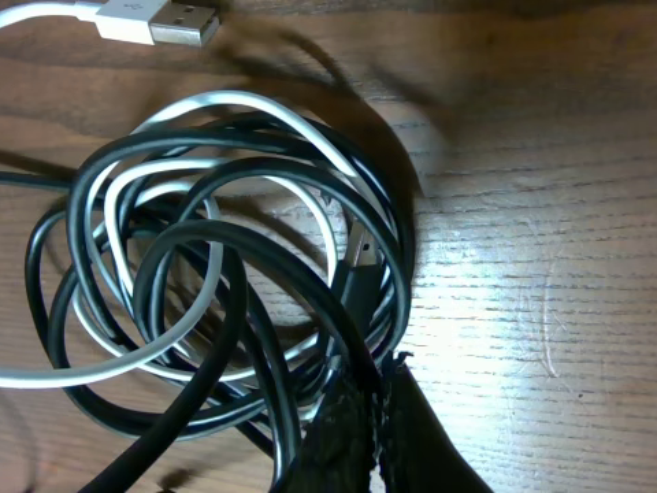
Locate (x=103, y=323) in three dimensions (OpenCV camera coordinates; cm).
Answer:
(-7.4, 2.5, 15.1)

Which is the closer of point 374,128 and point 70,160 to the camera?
point 374,128

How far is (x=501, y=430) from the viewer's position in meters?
0.151

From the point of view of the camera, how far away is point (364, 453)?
2.54 inches

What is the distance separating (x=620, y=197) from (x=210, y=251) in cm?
10.9

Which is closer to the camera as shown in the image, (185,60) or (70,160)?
(185,60)

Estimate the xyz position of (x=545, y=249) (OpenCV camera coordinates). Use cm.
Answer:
(5.9, 0.1, 11.6)

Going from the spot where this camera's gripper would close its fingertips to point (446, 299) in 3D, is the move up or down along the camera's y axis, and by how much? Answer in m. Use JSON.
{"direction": "up", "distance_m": 0.018}

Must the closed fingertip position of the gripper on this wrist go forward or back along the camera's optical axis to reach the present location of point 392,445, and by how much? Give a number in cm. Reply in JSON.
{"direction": "back", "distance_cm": 3.2}

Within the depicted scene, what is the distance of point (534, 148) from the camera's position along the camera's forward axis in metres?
0.105

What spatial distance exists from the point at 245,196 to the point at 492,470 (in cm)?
13.3

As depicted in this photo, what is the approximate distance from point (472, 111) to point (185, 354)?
4.76 inches

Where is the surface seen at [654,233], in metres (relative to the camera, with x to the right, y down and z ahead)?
(0.082, -0.003, 0.105)

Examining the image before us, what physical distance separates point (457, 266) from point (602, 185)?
43 millimetres

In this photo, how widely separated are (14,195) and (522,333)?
179 millimetres

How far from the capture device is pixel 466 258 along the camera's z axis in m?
0.124

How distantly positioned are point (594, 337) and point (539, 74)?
0.076 m

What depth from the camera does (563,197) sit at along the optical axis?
10.8 centimetres

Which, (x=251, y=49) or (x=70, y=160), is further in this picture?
(x=70, y=160)

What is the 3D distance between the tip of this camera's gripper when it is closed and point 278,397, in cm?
2.9

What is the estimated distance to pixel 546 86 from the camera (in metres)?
0.098

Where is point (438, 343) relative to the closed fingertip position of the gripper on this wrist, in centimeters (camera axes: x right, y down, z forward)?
(2.9, -0.3, 4.6)

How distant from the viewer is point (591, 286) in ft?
0.382

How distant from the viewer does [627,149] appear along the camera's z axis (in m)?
0.099

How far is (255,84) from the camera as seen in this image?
0.118 meters
